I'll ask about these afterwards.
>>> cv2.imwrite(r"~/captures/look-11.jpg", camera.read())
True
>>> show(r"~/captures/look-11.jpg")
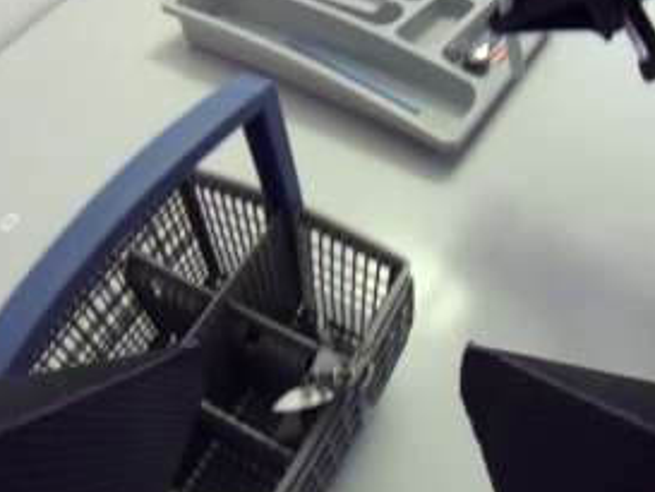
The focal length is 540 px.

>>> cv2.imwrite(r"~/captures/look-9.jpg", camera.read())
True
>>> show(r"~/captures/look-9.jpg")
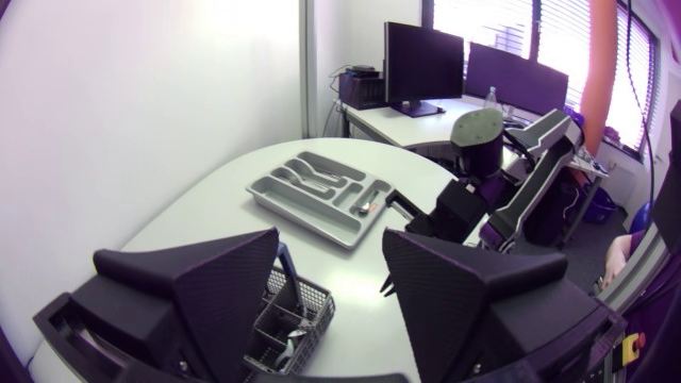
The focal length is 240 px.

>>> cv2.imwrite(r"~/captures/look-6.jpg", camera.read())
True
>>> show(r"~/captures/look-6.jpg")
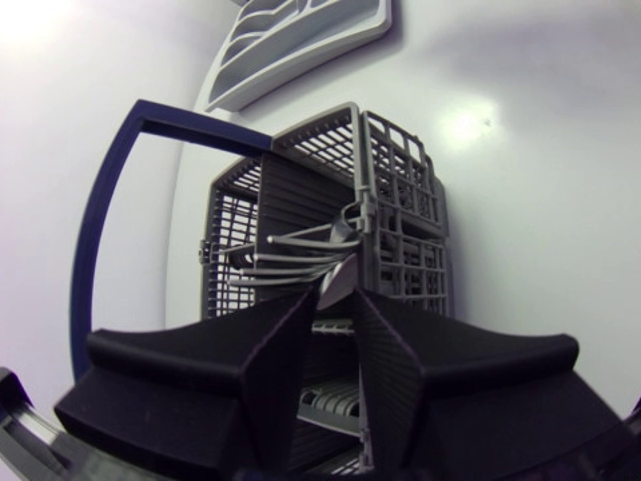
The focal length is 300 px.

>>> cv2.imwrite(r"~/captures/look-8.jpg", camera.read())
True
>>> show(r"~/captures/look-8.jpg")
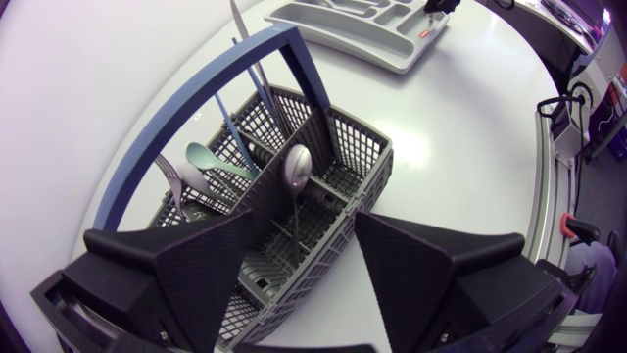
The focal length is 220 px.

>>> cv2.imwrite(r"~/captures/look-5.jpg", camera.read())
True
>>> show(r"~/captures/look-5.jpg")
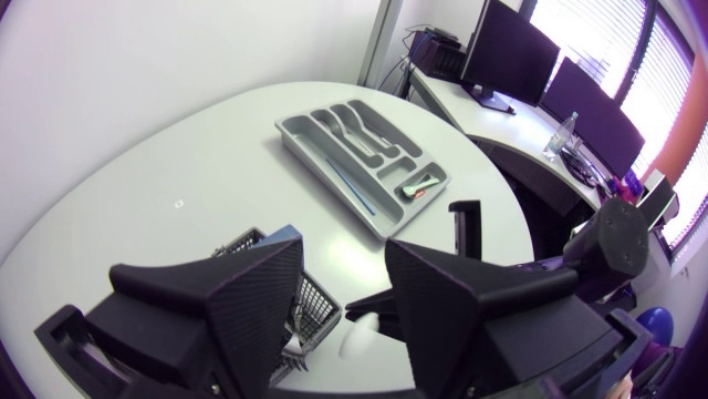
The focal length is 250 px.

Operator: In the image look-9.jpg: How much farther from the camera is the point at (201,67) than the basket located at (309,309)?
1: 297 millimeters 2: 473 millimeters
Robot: 1
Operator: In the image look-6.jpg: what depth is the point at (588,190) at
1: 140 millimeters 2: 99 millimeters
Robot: 1
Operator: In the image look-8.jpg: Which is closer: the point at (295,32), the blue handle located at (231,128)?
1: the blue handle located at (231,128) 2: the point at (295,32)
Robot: 2
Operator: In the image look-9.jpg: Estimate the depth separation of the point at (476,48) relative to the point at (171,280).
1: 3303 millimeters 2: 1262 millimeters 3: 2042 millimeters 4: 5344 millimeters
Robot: 2
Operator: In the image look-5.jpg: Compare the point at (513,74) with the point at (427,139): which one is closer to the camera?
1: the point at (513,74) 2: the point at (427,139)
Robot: 2
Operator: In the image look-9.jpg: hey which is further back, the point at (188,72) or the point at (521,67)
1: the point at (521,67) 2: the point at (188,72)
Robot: 1
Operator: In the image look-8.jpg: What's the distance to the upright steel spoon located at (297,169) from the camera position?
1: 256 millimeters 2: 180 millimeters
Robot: 2
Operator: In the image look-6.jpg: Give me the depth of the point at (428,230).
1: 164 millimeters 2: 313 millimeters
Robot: 1
